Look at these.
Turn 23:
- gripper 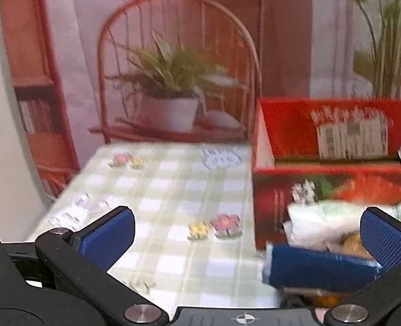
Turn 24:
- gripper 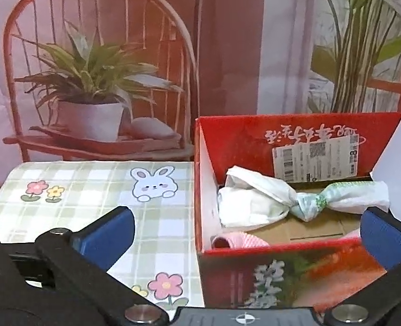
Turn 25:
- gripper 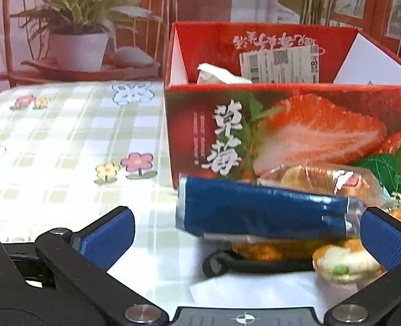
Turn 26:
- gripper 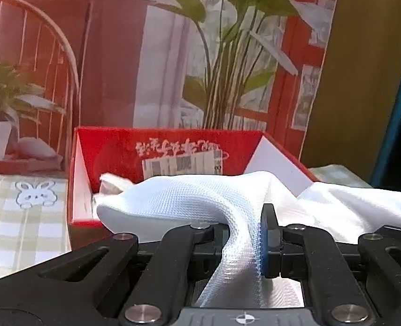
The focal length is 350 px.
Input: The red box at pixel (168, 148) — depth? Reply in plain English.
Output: The range from the camera to the red box at pixel (168, 148) is 554 mm.
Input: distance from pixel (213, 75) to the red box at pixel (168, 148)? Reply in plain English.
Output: Measured in 3D, the distance from pixel (213, 75) to the red box at pixel (168, 148) is 226 mm.
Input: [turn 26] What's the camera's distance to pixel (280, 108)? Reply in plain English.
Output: From where the picture was taken, pixel (280, 108) is about 763 mm away.
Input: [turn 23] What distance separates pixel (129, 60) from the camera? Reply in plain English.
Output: Pixel (129, 60) is at a depth of 812 mm.
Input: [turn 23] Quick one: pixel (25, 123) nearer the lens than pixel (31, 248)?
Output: no
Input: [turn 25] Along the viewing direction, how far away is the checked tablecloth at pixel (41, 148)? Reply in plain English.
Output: The distance from the camera to the checked tablecloth at pixel (41, 148) comes out to 470 mm.
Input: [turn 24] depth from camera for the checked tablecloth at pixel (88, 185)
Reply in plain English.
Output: The range from the camera to the checked tablecloth at pixel (88, 185) is 569 mm.
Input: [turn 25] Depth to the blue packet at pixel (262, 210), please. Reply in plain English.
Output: The blue packet at pixel (262, 210) has a depth from the camera of 243 mm.
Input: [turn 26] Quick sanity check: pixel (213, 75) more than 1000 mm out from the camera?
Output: no
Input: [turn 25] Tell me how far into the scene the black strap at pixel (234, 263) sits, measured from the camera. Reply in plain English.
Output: The depth at the black strap at pixel (234, 263) is 260 mm.
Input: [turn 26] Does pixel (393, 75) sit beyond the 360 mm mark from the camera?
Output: yes
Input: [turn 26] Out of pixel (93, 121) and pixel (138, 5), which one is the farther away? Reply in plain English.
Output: Of pixel (93, 121) and pixel (138, 5), the one sitting further away is pixel (93, 121).
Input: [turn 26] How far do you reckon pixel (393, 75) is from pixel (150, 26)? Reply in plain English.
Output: The Euclidean distance from pixel (393, 75) to pixel (150, 26) measures 636 mm.
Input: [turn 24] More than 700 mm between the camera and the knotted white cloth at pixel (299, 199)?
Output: no
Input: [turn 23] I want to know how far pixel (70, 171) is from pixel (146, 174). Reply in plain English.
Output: Pixel (70, 171) and pixel (146, 174) sit about 440 mm from each other.
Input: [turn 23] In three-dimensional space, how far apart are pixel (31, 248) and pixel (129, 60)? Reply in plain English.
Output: The Euclidean distance from pixel (31, 248) to pixel (129, 60) measures 773 mm.
